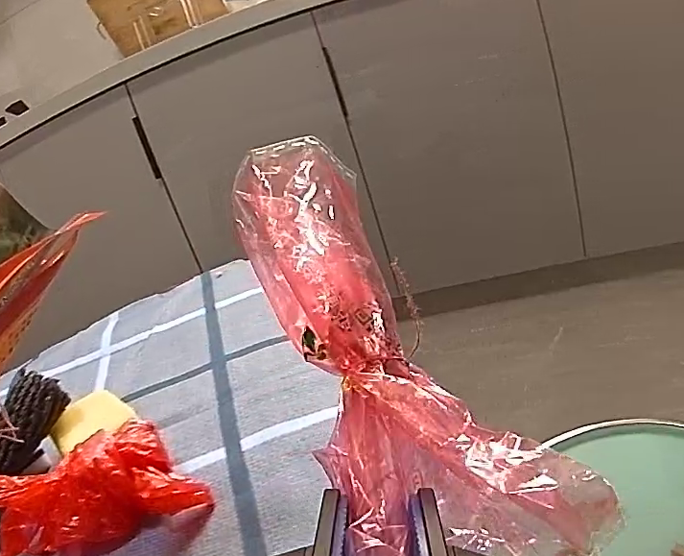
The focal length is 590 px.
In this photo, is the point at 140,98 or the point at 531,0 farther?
the point at 140,98

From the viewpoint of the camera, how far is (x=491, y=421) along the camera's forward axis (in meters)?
0.996

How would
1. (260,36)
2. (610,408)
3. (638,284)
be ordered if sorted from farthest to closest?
(638,284)
(260,36)
(610,408)

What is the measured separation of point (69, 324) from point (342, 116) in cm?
90.7

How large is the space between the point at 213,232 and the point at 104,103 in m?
0.392

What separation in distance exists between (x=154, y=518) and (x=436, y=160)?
1.009m

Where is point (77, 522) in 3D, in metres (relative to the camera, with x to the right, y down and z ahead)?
(-0.139, 0.121, 0.265)

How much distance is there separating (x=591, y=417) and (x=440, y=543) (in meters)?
0.941

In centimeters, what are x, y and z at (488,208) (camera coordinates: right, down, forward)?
(30.4, -14.9, 121.4)

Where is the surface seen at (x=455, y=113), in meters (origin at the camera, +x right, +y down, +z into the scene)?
(0.219, -0.329, 1.133)

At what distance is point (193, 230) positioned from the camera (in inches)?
51.91

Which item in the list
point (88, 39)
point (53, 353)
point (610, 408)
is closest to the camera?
point (53, 353)

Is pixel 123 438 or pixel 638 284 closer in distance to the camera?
pixel 123 438

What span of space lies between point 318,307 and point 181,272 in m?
1.276

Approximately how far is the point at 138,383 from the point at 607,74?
1037 millimetres

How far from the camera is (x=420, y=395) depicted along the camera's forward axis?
12.9 cm

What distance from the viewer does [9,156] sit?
128.0 centimetres

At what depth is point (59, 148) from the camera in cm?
126.2

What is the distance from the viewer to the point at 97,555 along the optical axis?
272 mm

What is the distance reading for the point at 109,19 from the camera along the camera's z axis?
1.521 m

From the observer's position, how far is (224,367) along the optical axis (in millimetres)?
406

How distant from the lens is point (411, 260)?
1290mm
